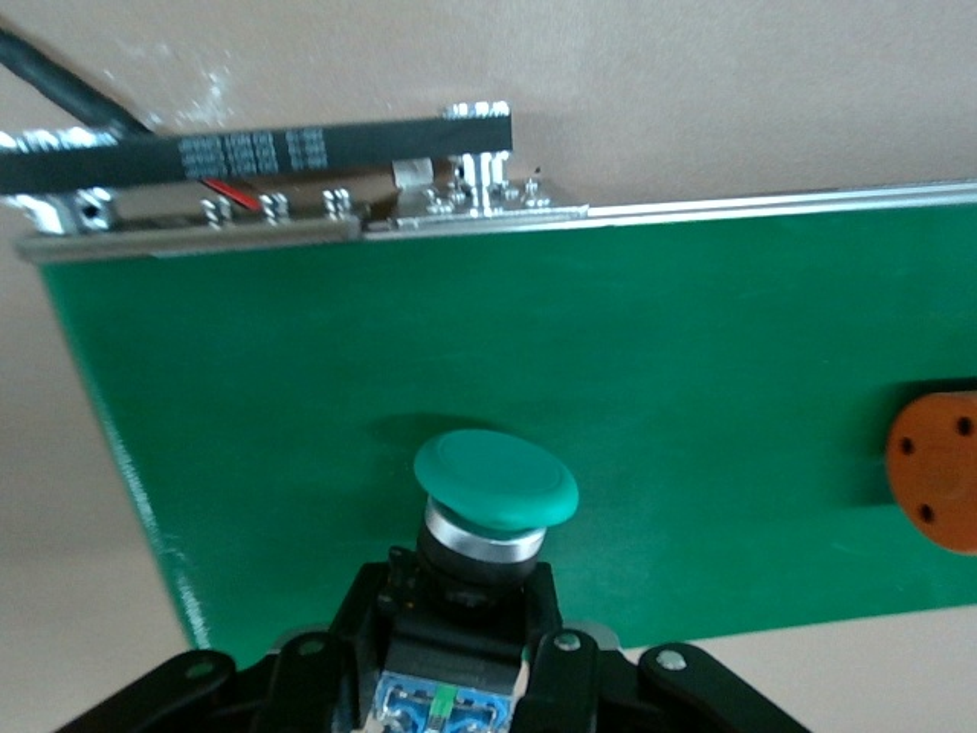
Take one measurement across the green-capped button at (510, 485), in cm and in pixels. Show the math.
Physical size ≈ 4.1 cm
Opposite edges: (416, 454), (576, 507)
Size in the image = √((576 − 416)² + (507 − 454)²) = 169 px
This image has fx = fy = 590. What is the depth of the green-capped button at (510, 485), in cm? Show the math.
Depth = focal length × physical size / size in the image = 590 × 4.1 / 169 = 14.3 cm
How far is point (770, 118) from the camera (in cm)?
20.3
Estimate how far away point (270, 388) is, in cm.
15.4
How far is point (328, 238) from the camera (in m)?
0.139
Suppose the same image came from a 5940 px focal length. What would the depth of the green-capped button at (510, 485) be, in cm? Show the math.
Depth = focal length × physical size / size in the image = 5940 × 4.1 / 169 = 144.1 cm
